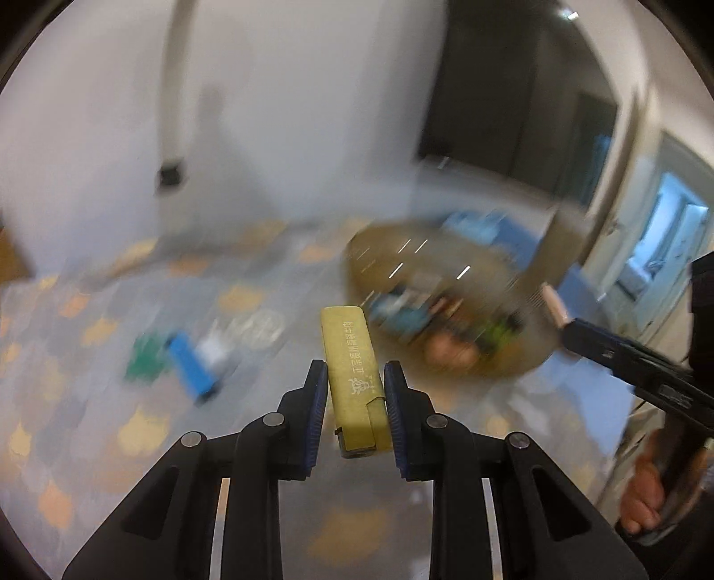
(1) What's the distance from my viewpoint to the spot at (301,447)? Tell me briefly.
Solution: From the lens, the spot at (301,447) is about 2.7 inches away.
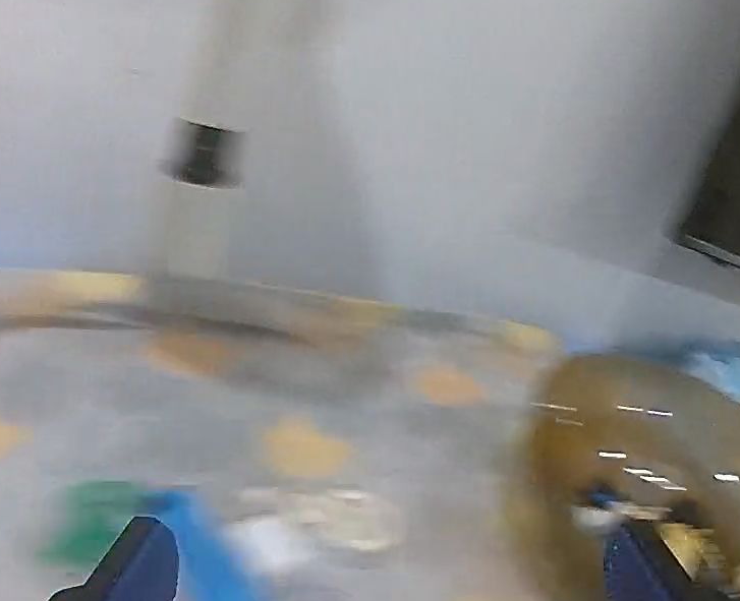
(2) What's the distance from my viewpoint to the spot at (170,501)? Tell me briefly.
Solution: From the lens, the spot at (170,501) is about 10.7 inches away.
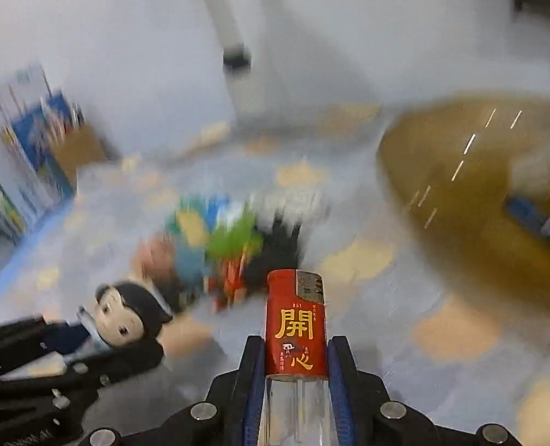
(3) What's the distance from my viewpoint to the spot at (91,139)? Tell me briefly.
Solution: From the lens, the spot at (91,139) is about 21.9 inches away.
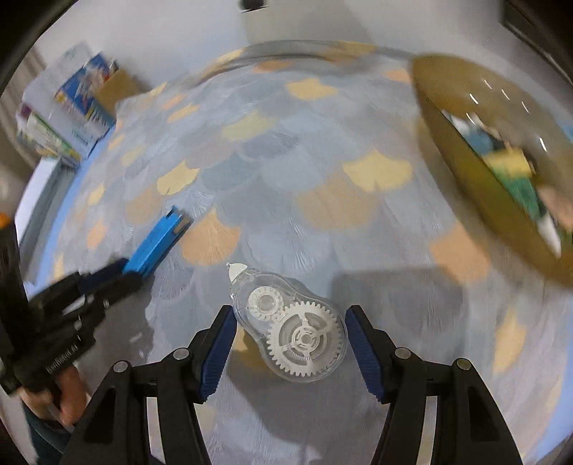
(4) What's the distance from my viewpoint to the spot at (295,174)? Tell me briefly.
Solution: From the lens, the spot at (295,174) is about 6.7 inches away.
